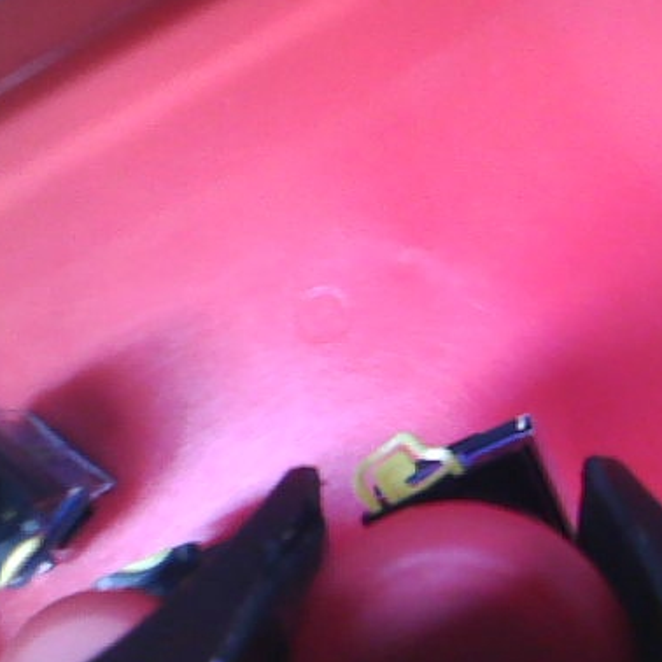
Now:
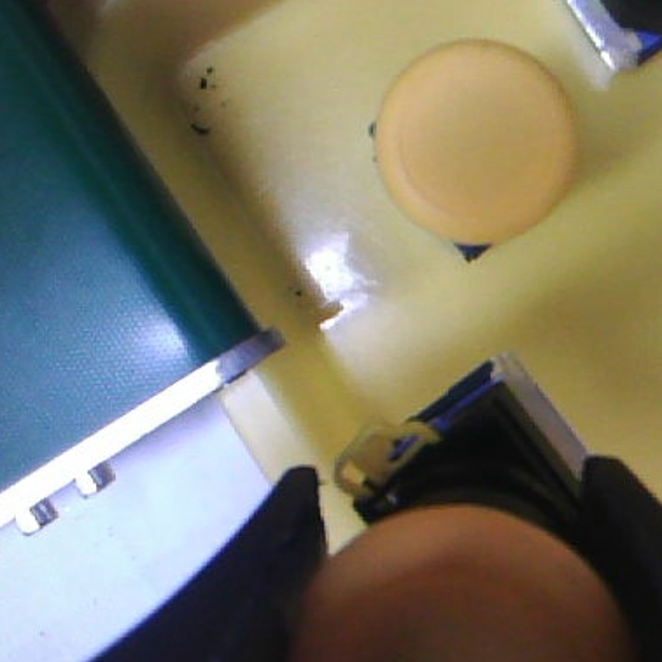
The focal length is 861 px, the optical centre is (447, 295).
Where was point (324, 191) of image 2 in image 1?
out of view
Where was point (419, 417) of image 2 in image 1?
moved
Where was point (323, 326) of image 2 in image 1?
out of view
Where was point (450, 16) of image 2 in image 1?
out of view
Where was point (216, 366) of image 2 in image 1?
out of view
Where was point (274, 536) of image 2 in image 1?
on the gripper
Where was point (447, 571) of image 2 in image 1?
moved
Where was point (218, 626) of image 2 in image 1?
on the gripper
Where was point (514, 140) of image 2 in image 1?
out of view
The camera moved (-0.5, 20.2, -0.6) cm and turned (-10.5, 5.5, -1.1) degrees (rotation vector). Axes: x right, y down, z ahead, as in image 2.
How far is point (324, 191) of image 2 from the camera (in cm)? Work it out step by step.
In image 1: out of view, so can't triangulate
Depth by eye ≈ 23.8 cm
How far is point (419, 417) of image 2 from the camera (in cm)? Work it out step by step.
In image 1: it moved, so can't triangulate
Depth by eye ≈ 14.5 cm
